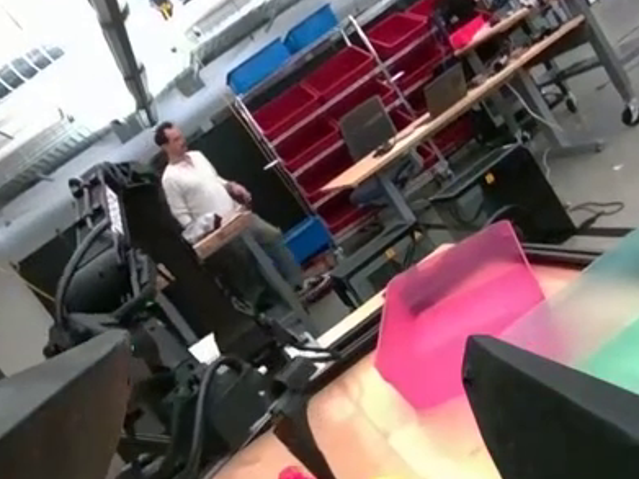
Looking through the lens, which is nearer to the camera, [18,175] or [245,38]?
[18,175]

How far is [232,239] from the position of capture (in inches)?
113.27

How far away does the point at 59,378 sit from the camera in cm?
7.5

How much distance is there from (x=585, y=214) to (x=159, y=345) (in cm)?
283.2

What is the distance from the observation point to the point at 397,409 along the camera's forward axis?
0.61 meters

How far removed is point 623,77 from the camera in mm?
3445

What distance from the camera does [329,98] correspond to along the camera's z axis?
4.44 m

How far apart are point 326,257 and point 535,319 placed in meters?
3.82

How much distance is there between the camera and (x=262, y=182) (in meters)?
4.61

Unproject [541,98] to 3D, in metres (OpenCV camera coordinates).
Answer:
(1.445, -0.922, 3.713)

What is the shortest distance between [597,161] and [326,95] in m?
2.05

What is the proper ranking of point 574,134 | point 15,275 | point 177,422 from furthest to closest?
point 15,275, point 574,134, point 177,422

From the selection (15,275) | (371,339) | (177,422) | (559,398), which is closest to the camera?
(559,398)

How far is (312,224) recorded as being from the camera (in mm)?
4198

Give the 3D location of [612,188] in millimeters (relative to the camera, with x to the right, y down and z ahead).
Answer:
(1489, -256, 2923)

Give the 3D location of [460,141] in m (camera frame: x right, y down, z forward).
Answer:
(1.146, -0.811, 4.604)

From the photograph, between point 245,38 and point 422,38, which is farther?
point 245,38

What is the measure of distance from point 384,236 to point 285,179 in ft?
6.44

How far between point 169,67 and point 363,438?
4891mm

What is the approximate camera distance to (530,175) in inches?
106.24

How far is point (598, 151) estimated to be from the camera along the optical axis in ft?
11.47

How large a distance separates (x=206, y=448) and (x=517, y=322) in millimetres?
295

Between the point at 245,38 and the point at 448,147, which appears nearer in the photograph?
the point at 448,147
